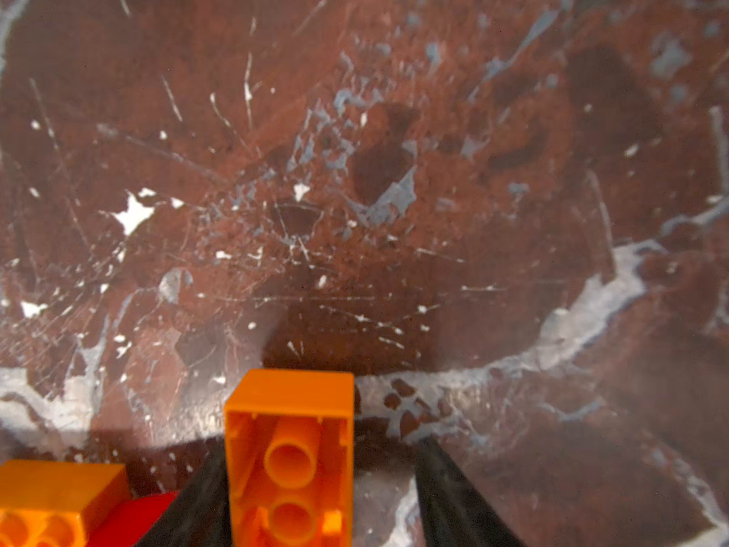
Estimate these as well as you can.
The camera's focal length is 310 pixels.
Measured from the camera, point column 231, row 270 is 9 centimetres away.
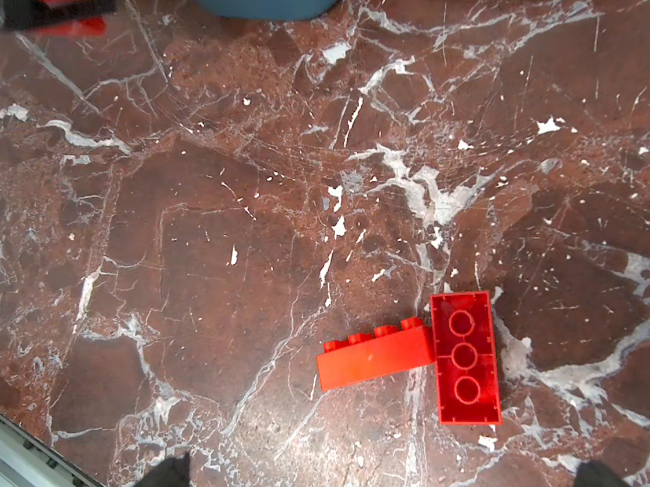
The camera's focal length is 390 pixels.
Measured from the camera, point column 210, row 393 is 28 centimetres away.
